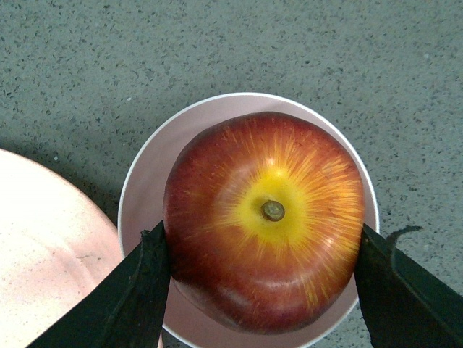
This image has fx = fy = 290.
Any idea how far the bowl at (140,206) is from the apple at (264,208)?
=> It comes to 7.0cm.
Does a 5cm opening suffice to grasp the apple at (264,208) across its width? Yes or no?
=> No
